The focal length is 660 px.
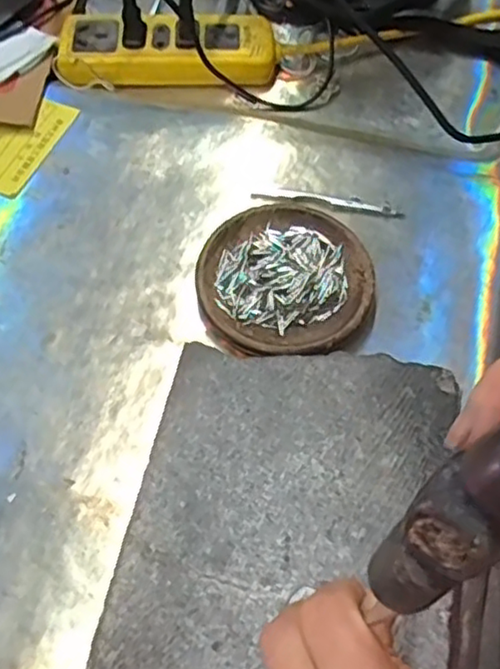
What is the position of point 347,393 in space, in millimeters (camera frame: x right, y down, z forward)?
(51, 31, 349)

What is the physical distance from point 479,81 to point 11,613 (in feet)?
1.706

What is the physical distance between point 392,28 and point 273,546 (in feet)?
1.534

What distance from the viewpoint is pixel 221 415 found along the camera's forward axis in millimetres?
341

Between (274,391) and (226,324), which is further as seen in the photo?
(226,324)

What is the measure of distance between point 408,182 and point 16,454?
32.8 cm

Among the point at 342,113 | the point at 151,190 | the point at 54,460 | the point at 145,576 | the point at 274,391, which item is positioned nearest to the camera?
the point at 145,576

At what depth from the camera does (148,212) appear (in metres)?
0.480

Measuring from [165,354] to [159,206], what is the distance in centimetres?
12.2

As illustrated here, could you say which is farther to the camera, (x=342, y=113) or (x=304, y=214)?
(x=342, y=113)

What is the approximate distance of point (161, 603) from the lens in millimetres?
295

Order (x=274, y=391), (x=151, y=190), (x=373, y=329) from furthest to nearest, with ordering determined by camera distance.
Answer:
(x=151, y=190)
(x=373, y=329)
(x=274, y=391)

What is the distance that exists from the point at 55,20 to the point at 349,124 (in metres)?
0.265

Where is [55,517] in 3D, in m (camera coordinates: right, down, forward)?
(-0.110, 0.103, 0.369)

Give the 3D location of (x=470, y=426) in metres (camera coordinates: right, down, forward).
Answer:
(0.058, 0.025, 0.177)

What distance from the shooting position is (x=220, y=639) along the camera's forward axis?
0.288 metres

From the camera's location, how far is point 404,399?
0.347m

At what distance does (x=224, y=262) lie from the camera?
0.446 m

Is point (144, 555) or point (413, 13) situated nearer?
point (144, 555)

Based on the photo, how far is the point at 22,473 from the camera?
0.383 meters

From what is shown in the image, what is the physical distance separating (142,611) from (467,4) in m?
0.579

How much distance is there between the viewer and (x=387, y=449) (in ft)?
1.091

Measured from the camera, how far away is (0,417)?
0.401 metres
